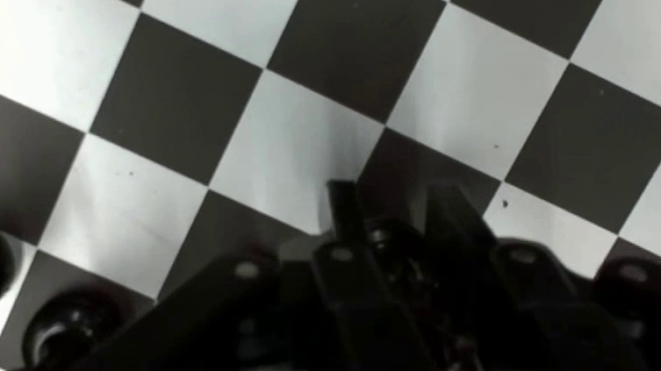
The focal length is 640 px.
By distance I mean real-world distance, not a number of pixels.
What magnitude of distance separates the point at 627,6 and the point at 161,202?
147 mm

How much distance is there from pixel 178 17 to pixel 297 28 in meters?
0.034

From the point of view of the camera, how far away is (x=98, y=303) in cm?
19.5

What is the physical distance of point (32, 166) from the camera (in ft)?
0.612

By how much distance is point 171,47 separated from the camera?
182 millimetres

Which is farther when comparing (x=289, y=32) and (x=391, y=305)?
(x=289, y=32)

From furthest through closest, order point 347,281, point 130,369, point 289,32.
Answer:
point 289,32, point 347,281, point 130,369

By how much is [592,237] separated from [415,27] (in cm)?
8.4

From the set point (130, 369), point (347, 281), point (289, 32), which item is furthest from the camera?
point (289, 32)

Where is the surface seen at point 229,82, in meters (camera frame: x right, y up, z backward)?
(-0.030, 0.030, -0.185)

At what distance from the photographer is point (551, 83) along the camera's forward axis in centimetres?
19.3

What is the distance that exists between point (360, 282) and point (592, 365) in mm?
40

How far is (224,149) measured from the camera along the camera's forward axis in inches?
7.47

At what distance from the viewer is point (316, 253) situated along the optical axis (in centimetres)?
12.9

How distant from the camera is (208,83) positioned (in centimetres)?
18.5

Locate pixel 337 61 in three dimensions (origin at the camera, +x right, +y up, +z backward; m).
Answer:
(0.002, 0.036, -0.187)

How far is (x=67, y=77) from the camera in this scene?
18.1 centimetres

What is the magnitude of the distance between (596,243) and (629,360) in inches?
4.62

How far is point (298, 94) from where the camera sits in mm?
188

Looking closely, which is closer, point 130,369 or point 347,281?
point 130,369

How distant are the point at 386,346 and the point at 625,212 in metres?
0.137

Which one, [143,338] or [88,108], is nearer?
[143,338]

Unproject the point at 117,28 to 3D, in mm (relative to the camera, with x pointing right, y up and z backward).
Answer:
(-61, 45, -179)
